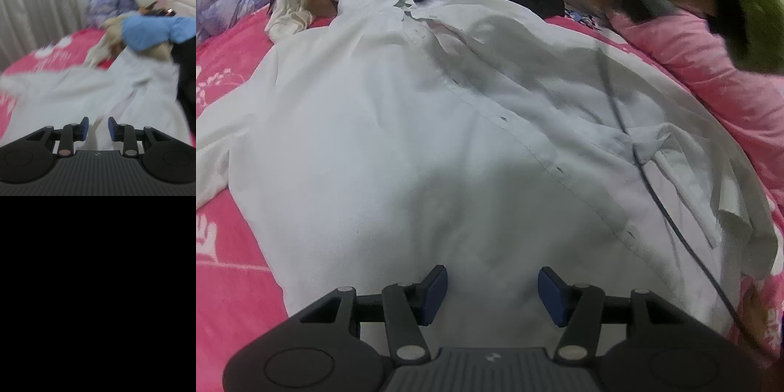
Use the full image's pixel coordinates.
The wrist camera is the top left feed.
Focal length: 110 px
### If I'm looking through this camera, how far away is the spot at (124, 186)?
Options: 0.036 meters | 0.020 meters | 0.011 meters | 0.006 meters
0.036 meters

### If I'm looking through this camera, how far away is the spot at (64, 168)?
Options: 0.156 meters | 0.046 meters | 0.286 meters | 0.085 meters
0.046 meters

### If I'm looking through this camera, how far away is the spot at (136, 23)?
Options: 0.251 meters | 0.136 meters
0.251 meters

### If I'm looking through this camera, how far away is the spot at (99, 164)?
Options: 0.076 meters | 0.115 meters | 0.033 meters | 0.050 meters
0.050 meters

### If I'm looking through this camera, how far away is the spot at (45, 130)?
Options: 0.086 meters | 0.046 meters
0.086 meters

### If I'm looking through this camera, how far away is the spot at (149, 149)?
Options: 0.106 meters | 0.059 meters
0.059 meters

